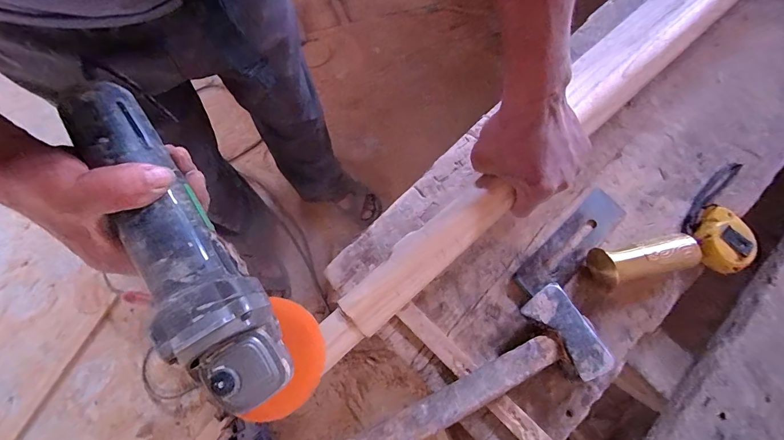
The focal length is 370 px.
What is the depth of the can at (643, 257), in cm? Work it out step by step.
Endpoints: (588, 270), (702, 251)
True size ≈ 12.4 cm
Apparent size = √((702 - 588)² + (270 - 251)²) = 116 px
Distance = focal length × true size / apparent size = 370 × 12.4 / 116 = 39.6 cm
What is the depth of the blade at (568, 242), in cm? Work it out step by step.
Endpoints: (613, 199), (526, 294)
True size ≈ 14.8 cm
Apparent size = √((613 - 526)² + (294 - 199)²) = 129 px
Distance = focal length × true size / apparent size = 370 × 14.8 / 129 = 42.4 cm
